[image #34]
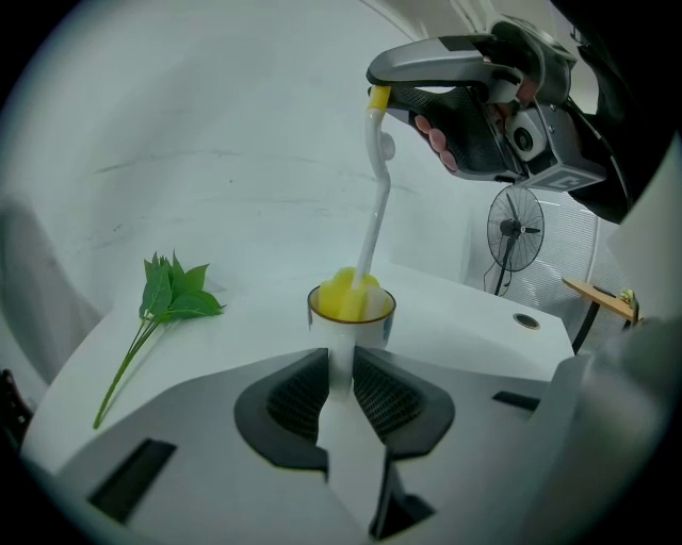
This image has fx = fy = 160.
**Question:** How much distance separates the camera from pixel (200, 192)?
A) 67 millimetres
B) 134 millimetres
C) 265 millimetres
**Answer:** C)

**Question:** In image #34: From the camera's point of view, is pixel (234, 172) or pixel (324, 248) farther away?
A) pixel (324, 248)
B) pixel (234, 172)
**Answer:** A)

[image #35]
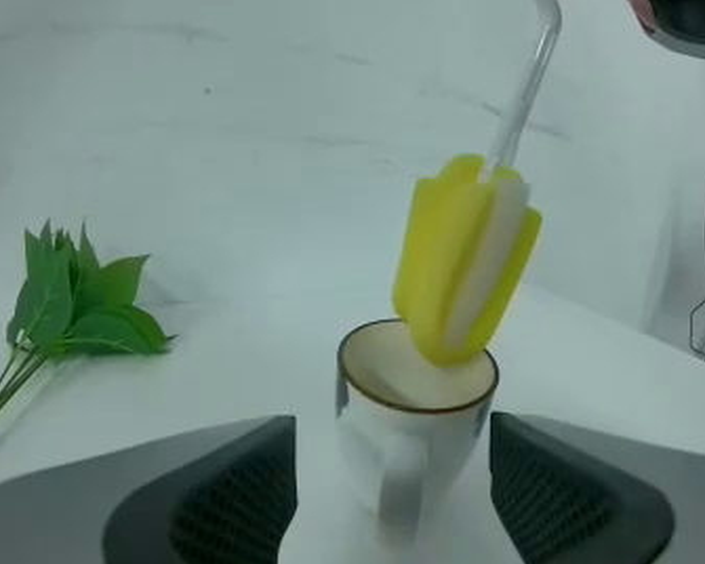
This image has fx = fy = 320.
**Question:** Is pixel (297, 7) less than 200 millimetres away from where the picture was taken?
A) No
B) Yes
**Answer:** A)

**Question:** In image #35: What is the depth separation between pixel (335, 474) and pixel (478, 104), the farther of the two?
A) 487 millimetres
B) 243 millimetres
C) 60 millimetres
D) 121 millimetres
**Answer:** B)

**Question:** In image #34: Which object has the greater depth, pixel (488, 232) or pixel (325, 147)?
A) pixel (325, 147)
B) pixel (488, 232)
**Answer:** B)

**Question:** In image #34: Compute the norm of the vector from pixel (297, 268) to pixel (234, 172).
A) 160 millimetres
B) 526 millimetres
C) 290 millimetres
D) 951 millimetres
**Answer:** C)

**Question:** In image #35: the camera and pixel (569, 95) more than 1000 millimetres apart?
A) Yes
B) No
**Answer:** B)

